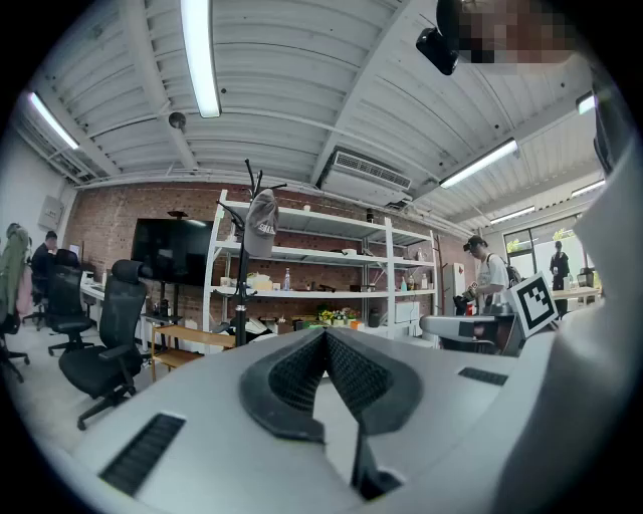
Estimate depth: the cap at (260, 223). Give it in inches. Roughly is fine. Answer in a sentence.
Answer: From the lens, the cap at (260, 223) is about 22in away.
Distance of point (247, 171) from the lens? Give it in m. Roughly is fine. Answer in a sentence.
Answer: The depth of point (247, 171) is 2.25m.
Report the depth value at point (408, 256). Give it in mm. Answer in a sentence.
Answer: The distance between the lens and point (408, 256) is 2820mm.
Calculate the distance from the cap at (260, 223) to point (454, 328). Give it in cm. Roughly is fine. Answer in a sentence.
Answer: The cap at (260, 223) and point (454, 328) sit about 61cm from each other.
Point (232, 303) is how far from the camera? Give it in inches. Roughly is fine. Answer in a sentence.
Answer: Seen from the camera, point (232, 303) lies at a depth of 69in.
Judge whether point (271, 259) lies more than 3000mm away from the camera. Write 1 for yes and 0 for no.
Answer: 0
